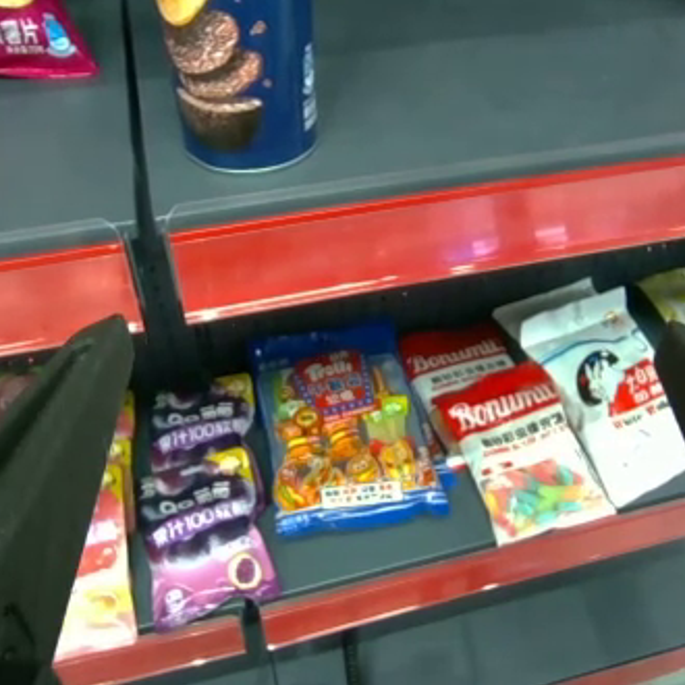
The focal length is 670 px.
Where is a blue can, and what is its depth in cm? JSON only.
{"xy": [235, 28], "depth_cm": 25.6}
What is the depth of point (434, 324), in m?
0.806
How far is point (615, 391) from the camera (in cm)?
69.3
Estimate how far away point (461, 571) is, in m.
0.627
